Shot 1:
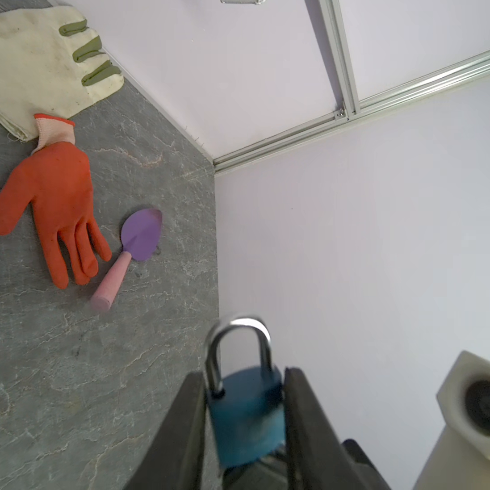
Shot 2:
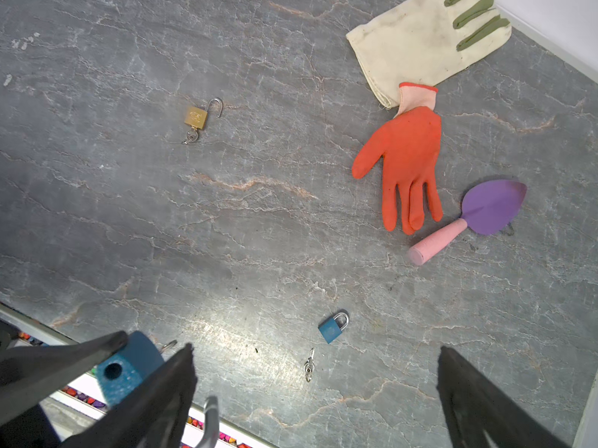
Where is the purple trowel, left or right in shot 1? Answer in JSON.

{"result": "left"}

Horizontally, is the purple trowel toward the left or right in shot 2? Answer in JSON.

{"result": "right"}

